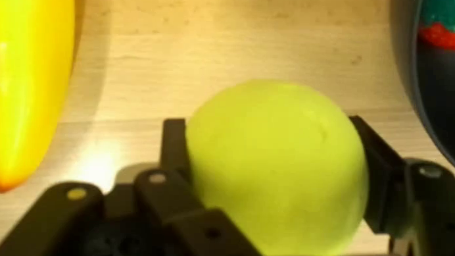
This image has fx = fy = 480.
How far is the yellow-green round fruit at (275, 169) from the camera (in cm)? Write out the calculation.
True size ≈ 5.1 cm
Edge pixels: (191, 169), (367, 169)
Apparent size = 367 - 191 = 176 px
Depth = focal length * true size / apparent size = 480 * 5.1 / 176 = 13.9 cm
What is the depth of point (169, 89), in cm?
25.2
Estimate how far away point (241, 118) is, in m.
0.144
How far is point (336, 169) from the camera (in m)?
0.136
